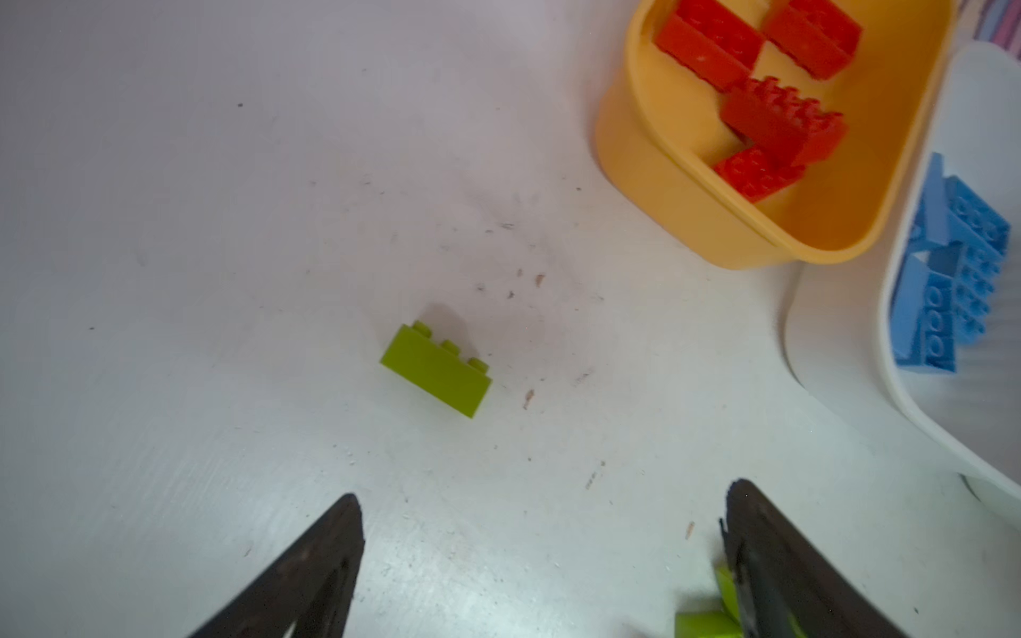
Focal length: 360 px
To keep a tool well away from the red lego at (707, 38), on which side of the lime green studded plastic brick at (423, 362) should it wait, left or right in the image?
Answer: left
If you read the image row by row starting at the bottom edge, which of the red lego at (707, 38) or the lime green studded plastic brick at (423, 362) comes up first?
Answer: the lime green studded plastic brick
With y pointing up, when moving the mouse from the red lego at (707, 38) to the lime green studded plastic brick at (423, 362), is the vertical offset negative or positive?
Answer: negative
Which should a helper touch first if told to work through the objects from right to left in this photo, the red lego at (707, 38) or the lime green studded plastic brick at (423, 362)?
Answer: the red lego
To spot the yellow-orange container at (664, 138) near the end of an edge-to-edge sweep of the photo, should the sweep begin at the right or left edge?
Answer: left
